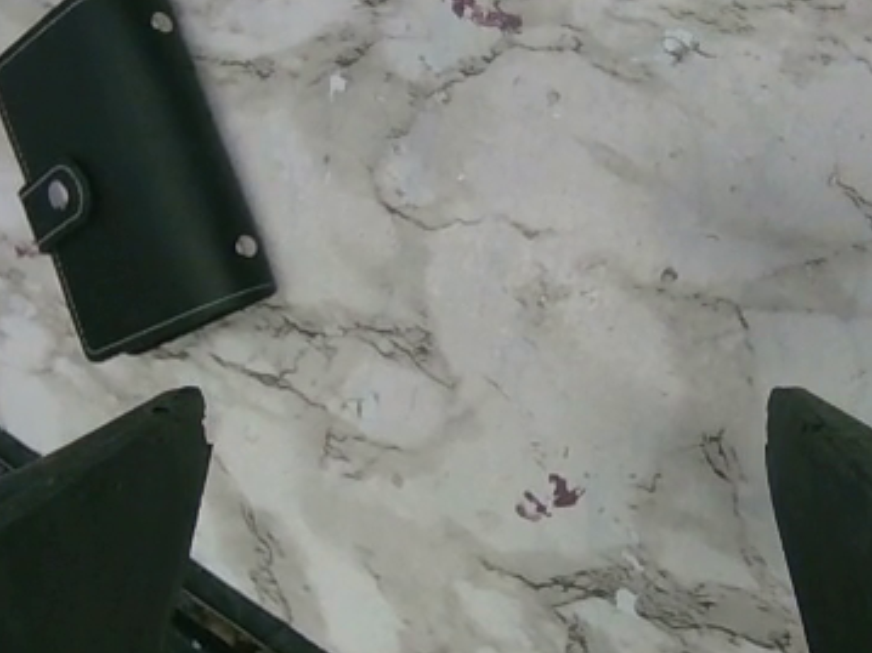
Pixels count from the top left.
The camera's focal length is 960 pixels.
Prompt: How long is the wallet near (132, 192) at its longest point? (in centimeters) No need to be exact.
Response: 11cm

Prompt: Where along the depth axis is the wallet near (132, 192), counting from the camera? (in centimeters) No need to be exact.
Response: 29cm

